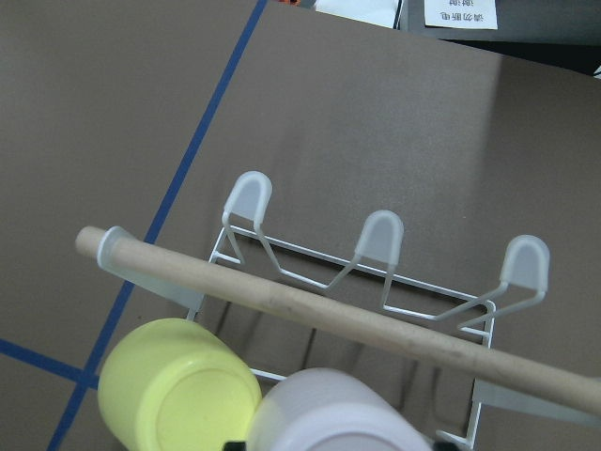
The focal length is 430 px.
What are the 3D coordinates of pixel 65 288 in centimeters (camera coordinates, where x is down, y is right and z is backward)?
(5.5, -19.9, -36.5)

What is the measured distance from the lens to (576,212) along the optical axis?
1.229 ft

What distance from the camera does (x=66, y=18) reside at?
18.05 inches

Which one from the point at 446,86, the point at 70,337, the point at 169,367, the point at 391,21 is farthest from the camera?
the point at 391,21

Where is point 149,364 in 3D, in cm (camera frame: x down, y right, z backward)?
(6.4, -7.0, -19.9)

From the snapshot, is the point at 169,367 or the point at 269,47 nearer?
the point at 169,367

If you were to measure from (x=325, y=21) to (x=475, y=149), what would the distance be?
201 mm

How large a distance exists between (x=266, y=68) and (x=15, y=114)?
0.816ft

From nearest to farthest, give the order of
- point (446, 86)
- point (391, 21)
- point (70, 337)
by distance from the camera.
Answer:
point (70, 337) → point (446, 86) → point (391, 21)

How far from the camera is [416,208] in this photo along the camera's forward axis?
0.379m

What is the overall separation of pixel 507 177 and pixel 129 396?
1.134 feet

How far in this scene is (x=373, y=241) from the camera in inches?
8.11

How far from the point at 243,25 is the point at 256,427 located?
40.0cm

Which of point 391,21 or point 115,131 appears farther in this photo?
point 391,21

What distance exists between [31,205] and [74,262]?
72 mm

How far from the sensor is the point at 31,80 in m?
0.434

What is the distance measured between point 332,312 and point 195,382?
2.64 inches

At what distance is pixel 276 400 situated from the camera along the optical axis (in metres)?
0.172

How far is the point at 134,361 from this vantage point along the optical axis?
0.213m

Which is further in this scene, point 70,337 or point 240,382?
point 70,337

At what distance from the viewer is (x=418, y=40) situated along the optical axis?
0.435 meters

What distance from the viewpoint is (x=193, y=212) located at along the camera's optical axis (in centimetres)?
38.4

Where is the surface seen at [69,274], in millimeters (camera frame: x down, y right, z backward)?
(43, -198, -369)
